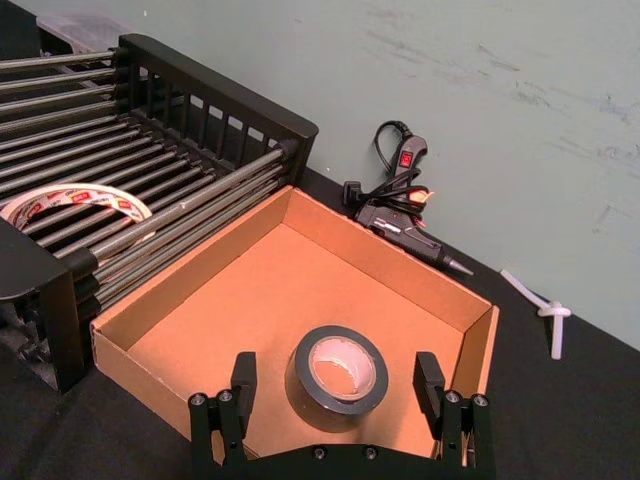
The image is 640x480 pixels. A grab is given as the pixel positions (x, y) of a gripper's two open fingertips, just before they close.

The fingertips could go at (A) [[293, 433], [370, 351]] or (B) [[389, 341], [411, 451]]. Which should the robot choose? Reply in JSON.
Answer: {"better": "A", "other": "misses"}

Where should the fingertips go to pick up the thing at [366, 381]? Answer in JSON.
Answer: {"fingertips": [[279, 348], [386, 422]]}

